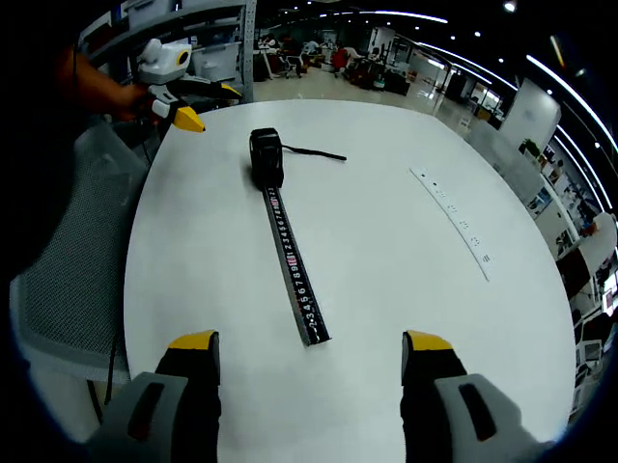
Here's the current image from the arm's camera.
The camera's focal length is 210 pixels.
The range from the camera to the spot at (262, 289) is 23 centimetres.
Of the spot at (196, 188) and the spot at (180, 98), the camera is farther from the spot at (196, 188).
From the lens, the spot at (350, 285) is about 25 centimetres away.
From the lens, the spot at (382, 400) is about 17 centimetres away.
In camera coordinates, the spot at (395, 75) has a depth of 338 centimetres.
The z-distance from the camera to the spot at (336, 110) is 57 centimetres.
